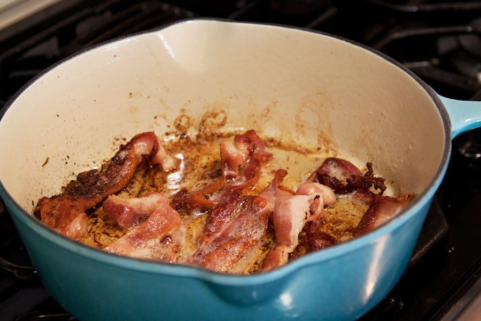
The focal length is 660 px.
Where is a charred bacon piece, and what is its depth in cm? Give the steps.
Location: (99, 185)
Edge pixels: (45, 224), (160, 140)
Size in the image = sqrt((160 - 45)^2 + (224 - 140)^2) = 142 px
Real size ≈ 8.5 cm
Depth = focal length * real size / size in the image = 660 * 8.5 / 142 = 39.5 cm
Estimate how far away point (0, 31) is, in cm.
45.7
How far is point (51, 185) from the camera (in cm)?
38.9
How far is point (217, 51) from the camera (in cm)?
42.6
